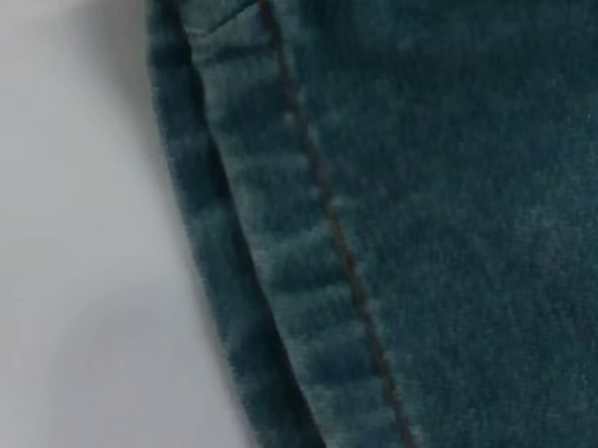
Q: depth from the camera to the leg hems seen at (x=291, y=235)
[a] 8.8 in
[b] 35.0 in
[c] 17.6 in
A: [a] 8.8 in
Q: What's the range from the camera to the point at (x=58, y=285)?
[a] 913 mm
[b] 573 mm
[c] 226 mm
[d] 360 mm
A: [c] 226 mm
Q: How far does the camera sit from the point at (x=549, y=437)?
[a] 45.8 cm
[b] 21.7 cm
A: [b] 21.7 cm
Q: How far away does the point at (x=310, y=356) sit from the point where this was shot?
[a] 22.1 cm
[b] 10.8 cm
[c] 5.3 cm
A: [a] 22.1 cm
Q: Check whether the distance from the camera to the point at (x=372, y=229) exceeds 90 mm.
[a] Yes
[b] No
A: [a] Yes
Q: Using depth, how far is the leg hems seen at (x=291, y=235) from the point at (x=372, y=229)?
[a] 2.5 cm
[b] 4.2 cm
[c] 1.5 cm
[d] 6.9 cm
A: [c] 1.5 cm
